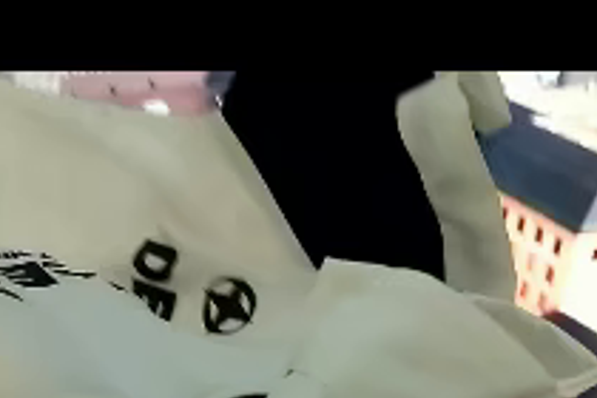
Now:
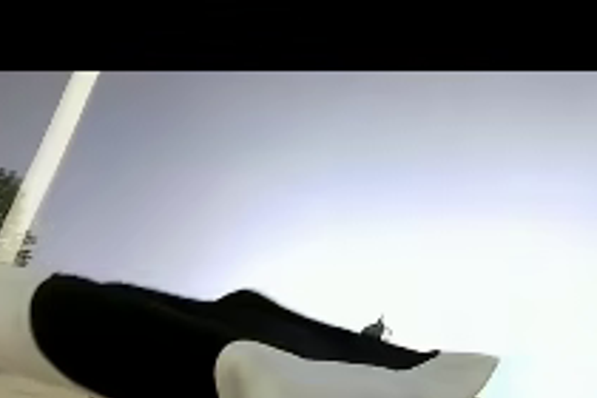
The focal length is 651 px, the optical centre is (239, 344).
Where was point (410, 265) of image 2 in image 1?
out of view
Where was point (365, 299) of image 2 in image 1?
out of view
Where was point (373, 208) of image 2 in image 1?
out of view
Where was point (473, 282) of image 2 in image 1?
out of view
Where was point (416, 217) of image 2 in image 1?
out of view
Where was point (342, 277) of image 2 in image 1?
out of view
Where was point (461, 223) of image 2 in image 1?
out of view
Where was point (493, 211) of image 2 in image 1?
out of view
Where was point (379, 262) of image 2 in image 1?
out of view
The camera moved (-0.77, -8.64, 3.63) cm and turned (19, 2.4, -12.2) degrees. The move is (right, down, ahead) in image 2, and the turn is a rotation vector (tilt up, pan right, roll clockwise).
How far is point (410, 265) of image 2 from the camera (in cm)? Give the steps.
Same point in image 1: out of view, so can't triangulate
Depth by eye ≈ 47.4 cm
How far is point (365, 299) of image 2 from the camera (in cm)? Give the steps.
Same point in image 1: out of view, so can't triangulate
Depth by eye ≈ 47.7 cm
